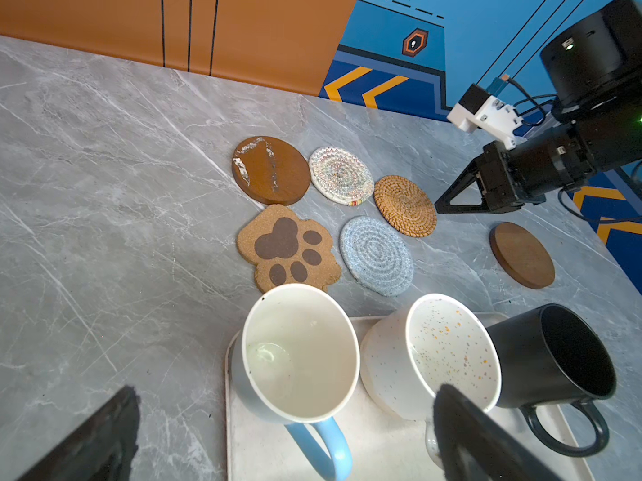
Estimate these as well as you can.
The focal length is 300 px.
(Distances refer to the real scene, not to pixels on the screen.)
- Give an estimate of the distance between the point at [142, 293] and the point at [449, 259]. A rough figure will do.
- 402 mm.
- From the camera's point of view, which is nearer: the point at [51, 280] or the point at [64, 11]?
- The point at [51, 280].
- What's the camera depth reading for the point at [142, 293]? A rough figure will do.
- 273 mm.
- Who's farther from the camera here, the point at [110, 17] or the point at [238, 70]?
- The point at [238, 70].
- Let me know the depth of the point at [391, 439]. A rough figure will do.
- 306 mm.
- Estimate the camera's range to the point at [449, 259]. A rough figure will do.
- 463 mm.
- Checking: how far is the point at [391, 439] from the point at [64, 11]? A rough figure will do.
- 633 mm.
